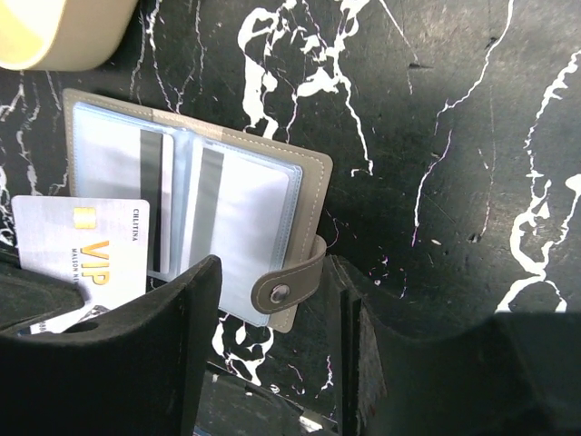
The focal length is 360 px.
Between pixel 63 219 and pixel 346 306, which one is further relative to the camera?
pixel 63 219

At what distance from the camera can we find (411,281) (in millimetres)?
174

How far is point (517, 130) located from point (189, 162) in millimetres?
147

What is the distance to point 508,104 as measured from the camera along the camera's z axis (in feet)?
0.449

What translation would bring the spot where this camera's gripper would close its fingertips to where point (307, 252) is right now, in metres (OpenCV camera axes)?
(0.016, -0.001, 0.032)

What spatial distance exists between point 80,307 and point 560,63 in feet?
0.757

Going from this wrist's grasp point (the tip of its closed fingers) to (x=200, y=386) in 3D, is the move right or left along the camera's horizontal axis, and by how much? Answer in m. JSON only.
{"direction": "left", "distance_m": 0.021}

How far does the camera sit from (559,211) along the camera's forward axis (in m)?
0.142

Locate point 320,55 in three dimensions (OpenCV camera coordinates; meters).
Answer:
(0.013, -0.072, 0.155)

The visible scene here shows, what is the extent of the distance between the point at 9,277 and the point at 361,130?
0.551ft

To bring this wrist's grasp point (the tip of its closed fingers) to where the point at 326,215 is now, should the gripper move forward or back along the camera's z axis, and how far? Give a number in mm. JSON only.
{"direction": "forward", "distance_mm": 29}

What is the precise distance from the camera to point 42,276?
0.164 meters

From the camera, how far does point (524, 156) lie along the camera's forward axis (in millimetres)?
140

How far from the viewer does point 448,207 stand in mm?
157

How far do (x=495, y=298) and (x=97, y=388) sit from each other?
164 millimetres

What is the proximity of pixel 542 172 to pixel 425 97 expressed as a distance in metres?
0.055

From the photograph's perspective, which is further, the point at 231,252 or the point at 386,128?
the point at 231,252

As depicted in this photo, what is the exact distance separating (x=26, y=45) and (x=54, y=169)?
0.260 feet

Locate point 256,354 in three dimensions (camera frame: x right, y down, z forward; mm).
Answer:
(-22, 84, 226)

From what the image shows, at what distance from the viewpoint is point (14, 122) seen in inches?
9.28

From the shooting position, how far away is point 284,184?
6.65 inches

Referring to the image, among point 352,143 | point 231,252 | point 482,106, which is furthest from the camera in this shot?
point 231,252

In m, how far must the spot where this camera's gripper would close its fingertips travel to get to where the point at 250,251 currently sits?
0.040

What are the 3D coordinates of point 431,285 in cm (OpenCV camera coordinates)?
(6.7, 3.1, 17.1)

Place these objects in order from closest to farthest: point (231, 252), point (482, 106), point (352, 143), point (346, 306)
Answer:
point (346, 306) < point (482, 106) < point (352, 143) < point (231, 252)

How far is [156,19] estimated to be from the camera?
177 millimetres
